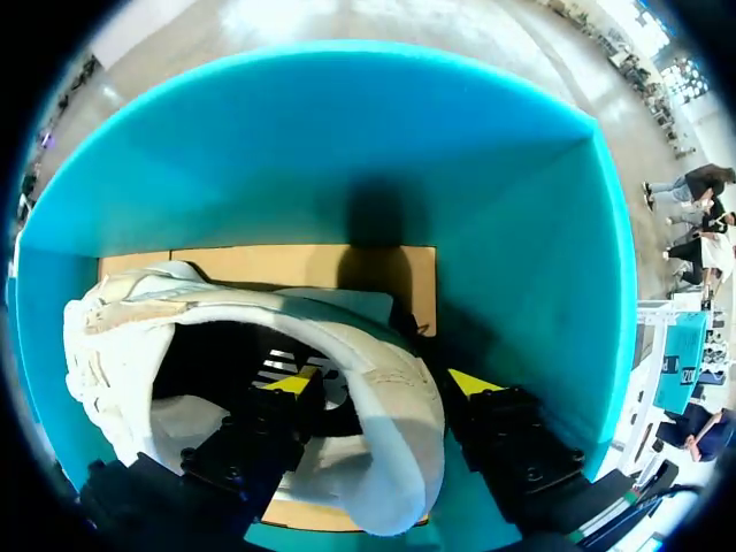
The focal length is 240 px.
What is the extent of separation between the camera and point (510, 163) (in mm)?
60

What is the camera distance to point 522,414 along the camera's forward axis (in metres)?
0.061

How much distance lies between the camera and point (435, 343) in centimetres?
16.6

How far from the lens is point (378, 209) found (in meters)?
0.102

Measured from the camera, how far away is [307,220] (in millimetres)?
110

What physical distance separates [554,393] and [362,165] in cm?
9.5

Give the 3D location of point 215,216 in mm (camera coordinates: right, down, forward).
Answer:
(-81, -32, 93)

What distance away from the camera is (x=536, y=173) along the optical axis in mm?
61

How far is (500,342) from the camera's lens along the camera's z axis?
0.301 feet

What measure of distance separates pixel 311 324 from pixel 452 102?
2.65 inches

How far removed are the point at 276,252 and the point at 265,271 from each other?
0.051 feet

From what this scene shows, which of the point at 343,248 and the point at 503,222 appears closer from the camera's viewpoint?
the point at 503,222

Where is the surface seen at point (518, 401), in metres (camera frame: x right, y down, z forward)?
(0.045, 0.040, 0.066)

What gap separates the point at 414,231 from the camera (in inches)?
5.23

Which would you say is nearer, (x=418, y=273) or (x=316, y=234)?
(x=316, y=234)

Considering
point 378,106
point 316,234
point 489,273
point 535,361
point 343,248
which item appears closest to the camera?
point 378,106

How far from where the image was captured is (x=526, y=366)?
0.074m

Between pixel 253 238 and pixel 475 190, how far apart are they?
4.98 inches

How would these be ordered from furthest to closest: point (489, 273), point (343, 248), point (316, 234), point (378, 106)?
point (343, 248)
point (316, 234)
point (489, 273)
point (378, 106)

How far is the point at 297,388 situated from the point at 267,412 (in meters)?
0.019

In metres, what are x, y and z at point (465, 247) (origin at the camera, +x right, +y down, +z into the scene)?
(0.043, -0.018, 0.122)

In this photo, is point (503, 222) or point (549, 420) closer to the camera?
point (549, 420)

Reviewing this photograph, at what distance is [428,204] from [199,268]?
166mm
